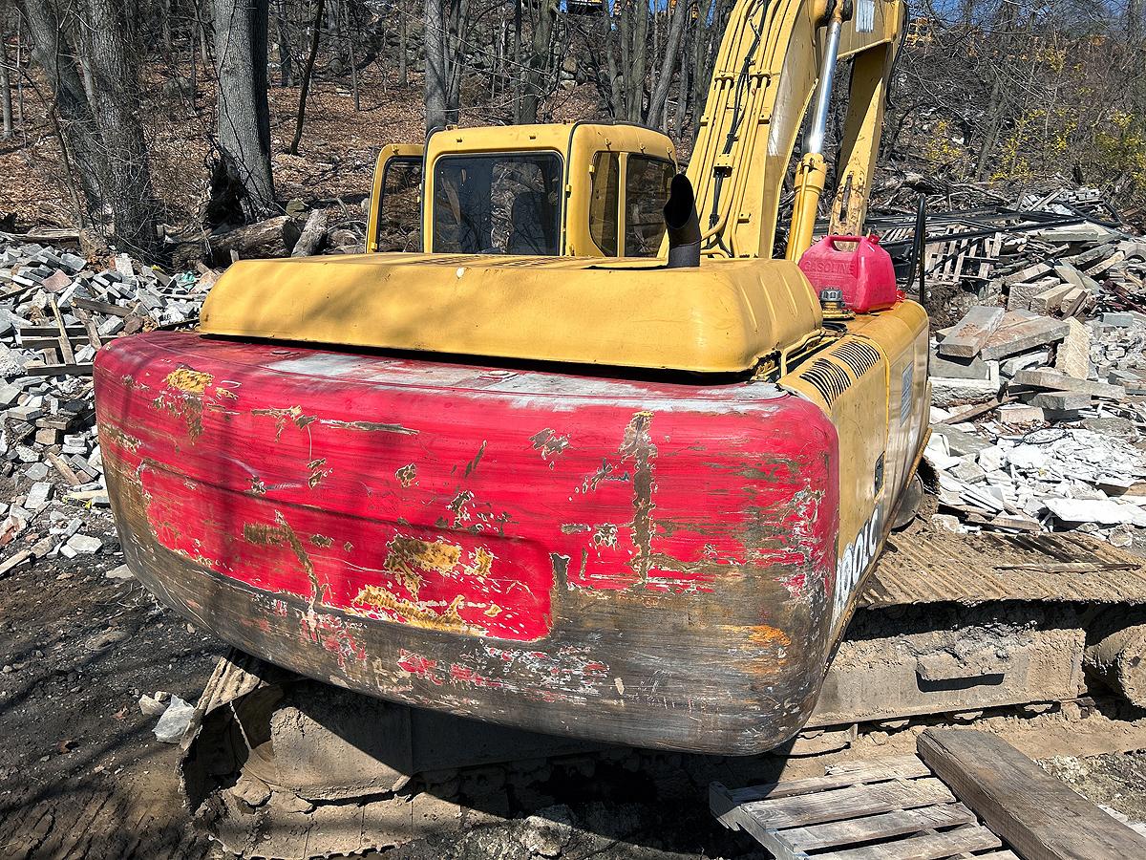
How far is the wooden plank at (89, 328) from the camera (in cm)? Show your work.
Endpoints: (79, 308), (99, 348)
Actual size ~ 41.7 cm
Size in the image = sqrt((99 - 79)**2 + (348 - 308)**2) = 45 px
Focal length ~ 910 px
Depth = focal length * actual size / size in the image = 910 * 41.7 / 45 = 843.3 cm
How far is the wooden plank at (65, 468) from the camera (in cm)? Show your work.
Endpoints: (47, 450), (79, 485)
Actual size ~ 35.3 cm
Size in the image = sqrt((79 - 47)**2 + (485 - 450)**2) = 47 px
Depth = focal length * actual size / size in the image = 910 * 35.3 / 47 = 683.5 cm
